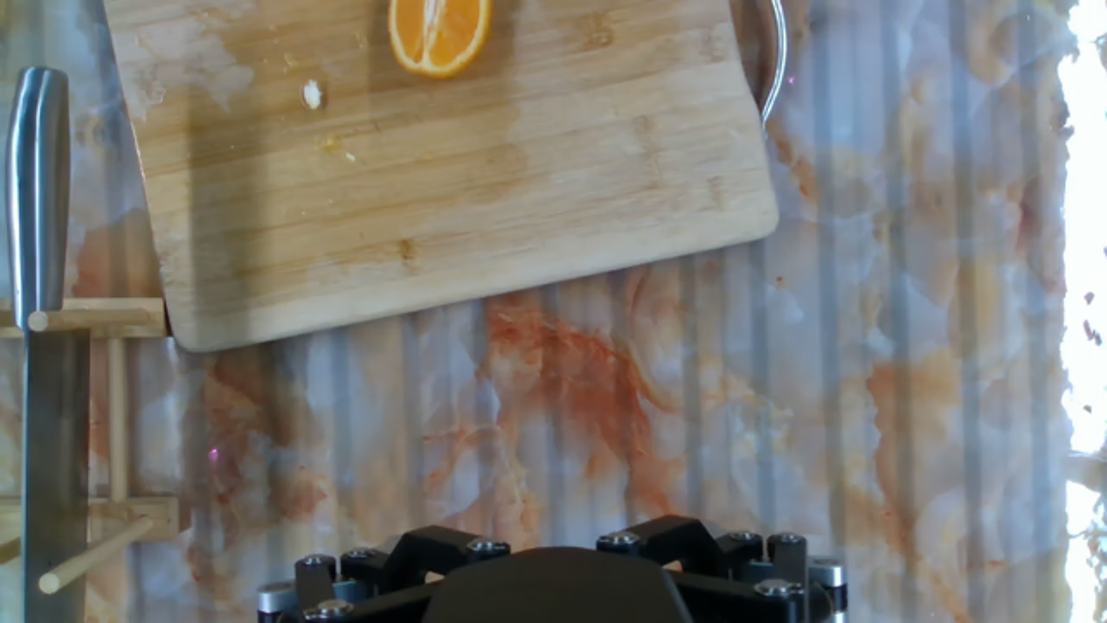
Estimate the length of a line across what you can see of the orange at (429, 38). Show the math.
True size ≈ 4.8 cm
Edge pixels: (391, 38), (485, 38)
Size in the image = 485 − 391 = 94 px
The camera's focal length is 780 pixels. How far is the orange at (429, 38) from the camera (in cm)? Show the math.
Depth = focal length × true size / size in the image = 780 × 4.8 / 94 = 39.8 cm
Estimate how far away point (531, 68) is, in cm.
42.6
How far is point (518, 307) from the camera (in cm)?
44.5
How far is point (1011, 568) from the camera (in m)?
0.454
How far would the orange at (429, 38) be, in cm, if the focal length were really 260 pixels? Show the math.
Depth = focal length × true size / size in the image = 260 × 4.8 / 94 = 13.3 cm
